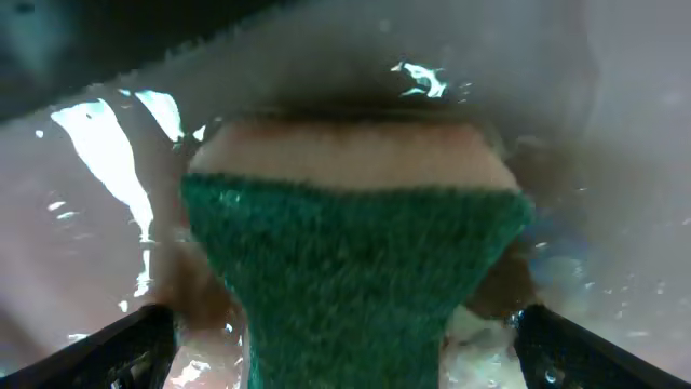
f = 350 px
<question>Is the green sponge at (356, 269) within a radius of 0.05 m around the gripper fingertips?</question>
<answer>Yes</answer>
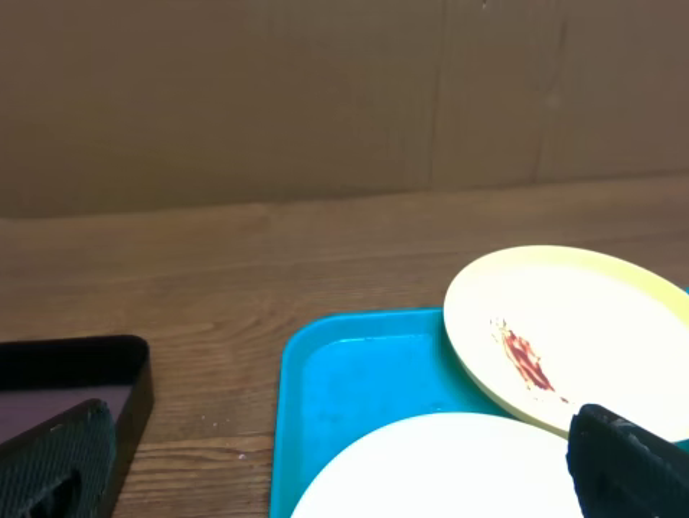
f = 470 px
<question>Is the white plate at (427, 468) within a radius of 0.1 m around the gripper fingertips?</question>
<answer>No</answer>
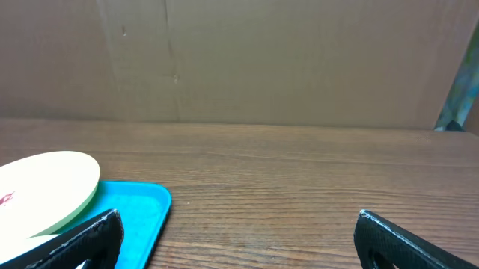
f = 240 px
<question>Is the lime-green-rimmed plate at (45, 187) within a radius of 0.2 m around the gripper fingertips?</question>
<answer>No</answer>
